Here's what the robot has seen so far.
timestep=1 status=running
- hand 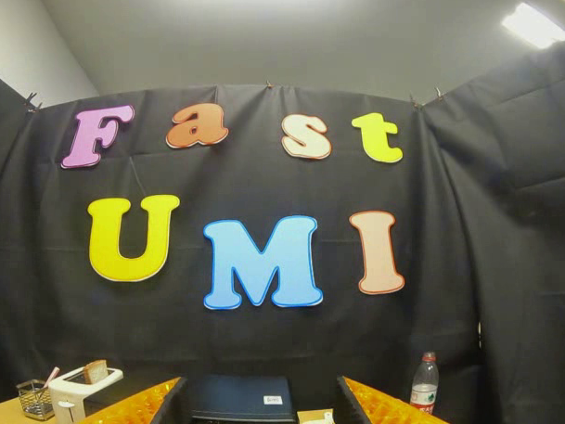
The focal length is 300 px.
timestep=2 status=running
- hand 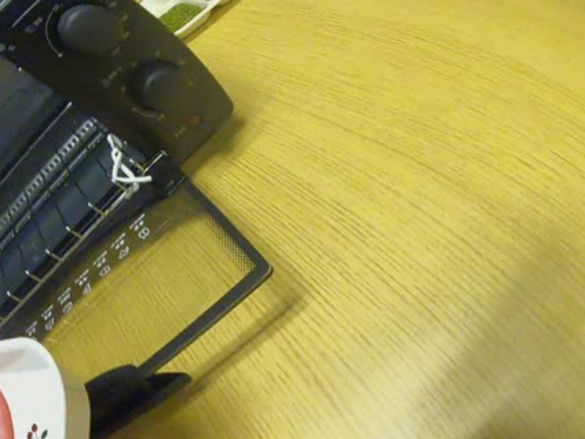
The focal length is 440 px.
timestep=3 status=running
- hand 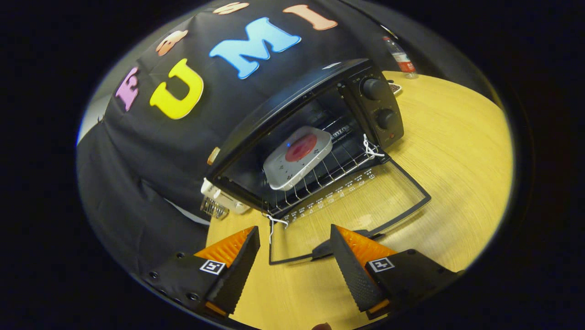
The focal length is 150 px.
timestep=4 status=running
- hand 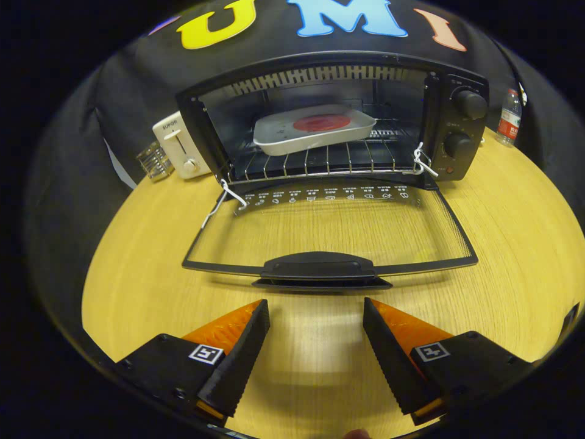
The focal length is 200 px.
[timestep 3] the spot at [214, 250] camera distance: 8.0cm.
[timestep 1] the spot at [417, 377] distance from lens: 50.5cm.
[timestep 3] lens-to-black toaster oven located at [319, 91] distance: 15.1cm.
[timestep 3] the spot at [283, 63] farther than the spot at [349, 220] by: 25.4cm.
